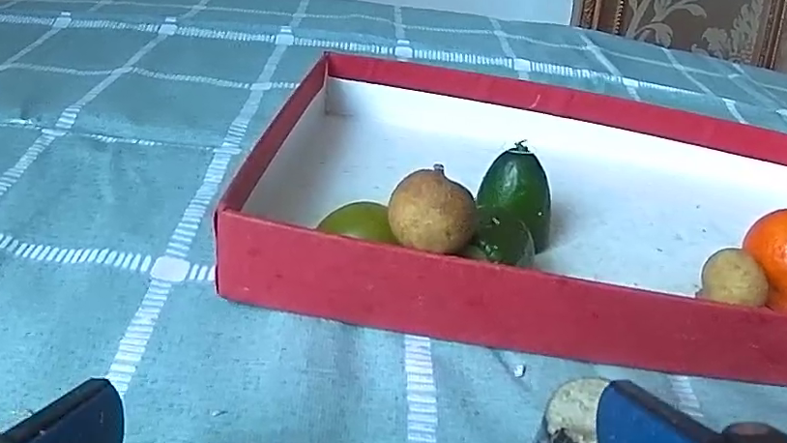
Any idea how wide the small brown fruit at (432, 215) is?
around 2.6 centimetres
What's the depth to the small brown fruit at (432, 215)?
around 20.9 centimetres
